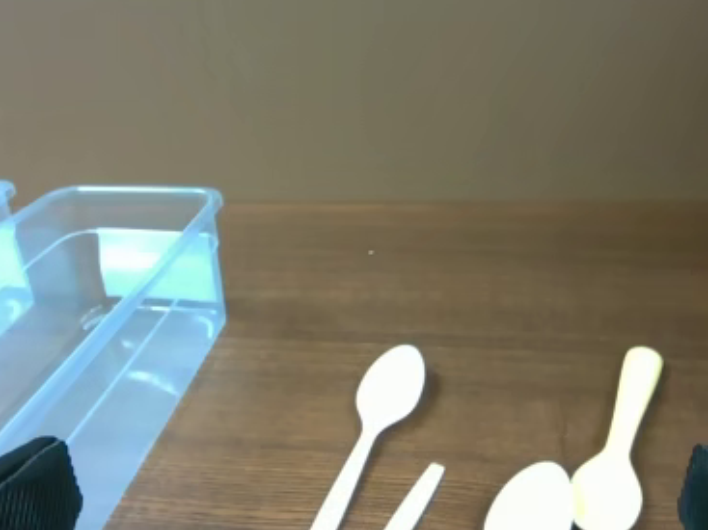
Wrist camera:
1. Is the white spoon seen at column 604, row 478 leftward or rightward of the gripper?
right
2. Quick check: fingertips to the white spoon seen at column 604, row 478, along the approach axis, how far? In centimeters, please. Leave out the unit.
16.3
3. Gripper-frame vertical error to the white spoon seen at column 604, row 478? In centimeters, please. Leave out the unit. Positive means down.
16.5
